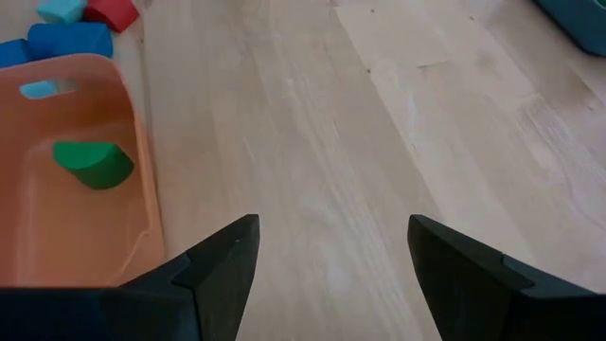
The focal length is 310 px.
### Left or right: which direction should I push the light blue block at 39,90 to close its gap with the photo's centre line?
right

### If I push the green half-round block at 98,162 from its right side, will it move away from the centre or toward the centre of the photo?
away from the centre

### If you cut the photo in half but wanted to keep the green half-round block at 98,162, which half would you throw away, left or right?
right

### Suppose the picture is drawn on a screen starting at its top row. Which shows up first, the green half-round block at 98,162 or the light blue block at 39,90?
the light blue block

